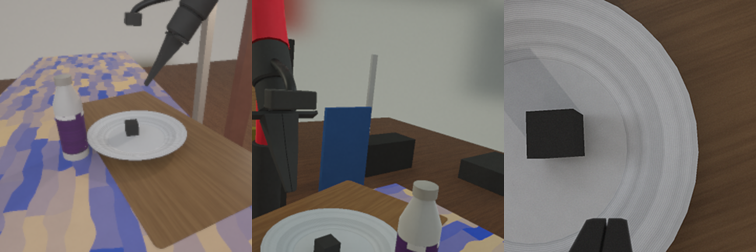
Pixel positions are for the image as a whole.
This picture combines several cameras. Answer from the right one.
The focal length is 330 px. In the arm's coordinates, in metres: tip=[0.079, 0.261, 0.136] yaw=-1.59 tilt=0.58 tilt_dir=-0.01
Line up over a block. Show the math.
Block: pixel (554, 134)
Where the gripper would land: (627, 195)
Offset right in the picture ≈ -0.042 m
Offset up in the picture ≈ 0.037 m
Picture right, in the arm's axes = (cos(yaw), sin(yaw)) = (cos(-1.59), sin(-1.59)) = (-0.019, -1.000)
Picture up, in the arm's axes = (-sin(yaw), cos(yaw)) = (1.000, -0.019)
Move = offset right × picture right + offset up × picture up = -0.042 × (-0.019, -1.000) + 0.037 × (1.000, -0.019) = (0.038, 0.041) m
New position = tip + move = (0.079, 0.261) + (0.038, 0.041) = (0.117, 0.302) m
Length of the move = √(0.038² + 0.041²) = 0.056 m
Already lined up (within 0.02 m)? 0.056 ≥ 0.02, so no
